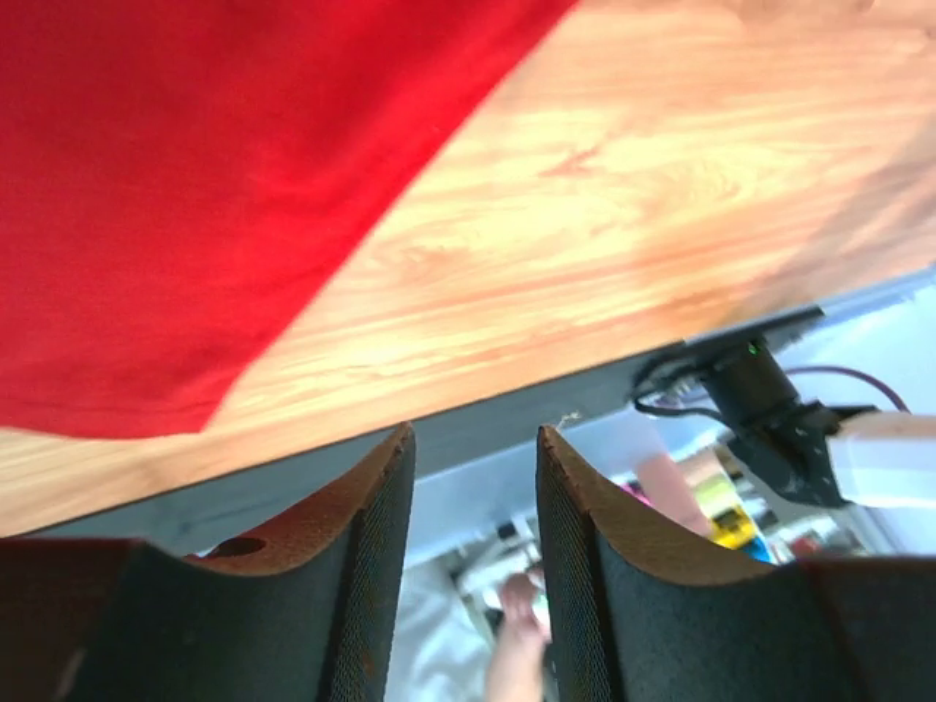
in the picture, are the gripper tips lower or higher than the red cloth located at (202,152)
lower
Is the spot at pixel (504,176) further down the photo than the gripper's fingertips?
no
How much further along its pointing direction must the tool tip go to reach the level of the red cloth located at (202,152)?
~49 millimeters
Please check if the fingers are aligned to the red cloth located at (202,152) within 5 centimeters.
no
